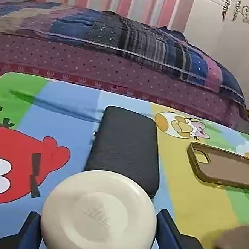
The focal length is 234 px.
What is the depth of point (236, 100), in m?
0.980
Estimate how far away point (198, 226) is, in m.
0.223
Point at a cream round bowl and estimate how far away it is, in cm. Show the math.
Location: (98, 224)
Endpoints: (41, 226), (156, 226)
Size in the image = 156 − 41 = 115 px
Actual size ≈ 5.6 cm
Depth = focal length × actual size ÷ size in the image = 234 × 5.6 ÷ 115 = 11.4 cm
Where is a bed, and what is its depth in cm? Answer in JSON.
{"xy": [60, 35], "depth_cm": 92.2}
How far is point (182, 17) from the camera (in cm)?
211.9
